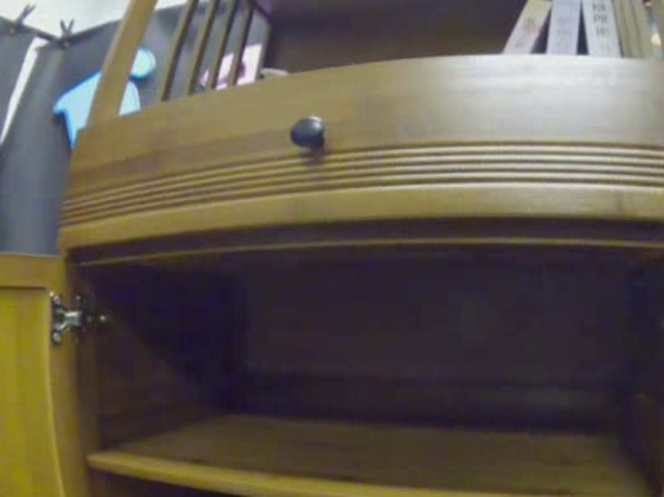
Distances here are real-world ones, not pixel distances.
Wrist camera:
The estimated distance from point column 236, row 430 to point column 207, row 388 is 0.104 m.
From point column 496, row 26 to point column 284, row 387 it is 0.721 m.
The z-distance from the camera to point column 648, row 141 is 0.329 m.
Point column 207, row 388 lies at roughly 0.661 m from the camera.
In this image, the depth of point column 496, row 26 is roughly 0.806 m.
The vector from point column 648, row 141 to point column 76, row 407 has a length of 0.552 m.
The distance from the camera to point column 284, row 387 is 0.701 m.
